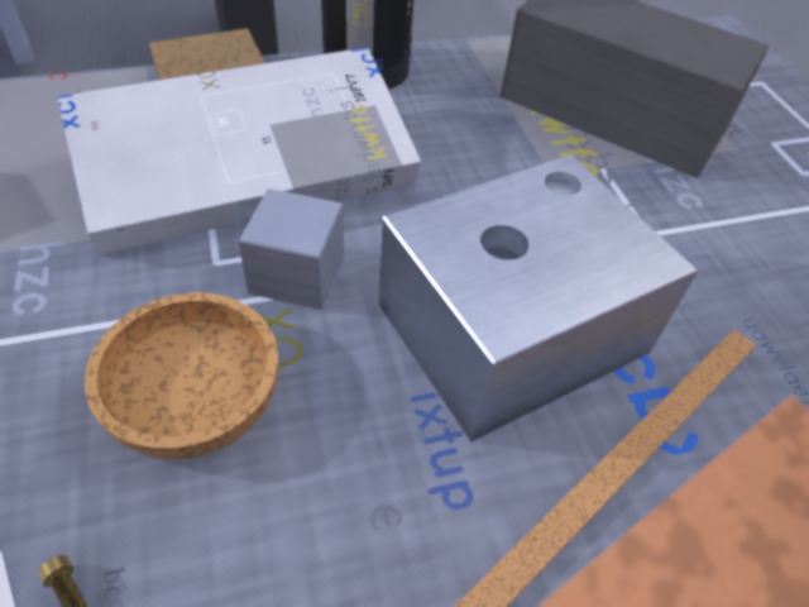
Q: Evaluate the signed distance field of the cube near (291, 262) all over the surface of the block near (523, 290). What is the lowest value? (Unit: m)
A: 0.02 metres
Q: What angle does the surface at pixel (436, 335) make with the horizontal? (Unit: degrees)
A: 90 deg
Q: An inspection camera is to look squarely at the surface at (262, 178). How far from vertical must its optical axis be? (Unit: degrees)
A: 15 deg
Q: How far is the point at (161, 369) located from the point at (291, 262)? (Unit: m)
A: 0.07 metres
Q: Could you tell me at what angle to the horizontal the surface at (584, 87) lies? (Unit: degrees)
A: 90 deg
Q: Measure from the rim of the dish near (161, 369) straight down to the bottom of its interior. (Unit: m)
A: 0.01 metres
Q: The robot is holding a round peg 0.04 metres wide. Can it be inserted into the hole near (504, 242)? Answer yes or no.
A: no
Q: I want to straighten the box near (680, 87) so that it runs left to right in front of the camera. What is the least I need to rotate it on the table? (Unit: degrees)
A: 34 deg
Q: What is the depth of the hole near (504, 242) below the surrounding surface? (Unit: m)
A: 0.01 metres
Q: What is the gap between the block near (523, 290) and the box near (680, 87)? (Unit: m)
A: 0.10 metres
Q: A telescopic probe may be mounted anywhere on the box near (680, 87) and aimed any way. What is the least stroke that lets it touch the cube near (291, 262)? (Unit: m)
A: 0.16 metres
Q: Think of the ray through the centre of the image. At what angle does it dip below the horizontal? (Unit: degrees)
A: 50 deg
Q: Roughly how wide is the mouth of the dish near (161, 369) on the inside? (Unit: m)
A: 0.06 metres
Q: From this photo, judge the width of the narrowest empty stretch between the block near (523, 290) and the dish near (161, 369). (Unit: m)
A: 0.05 metres
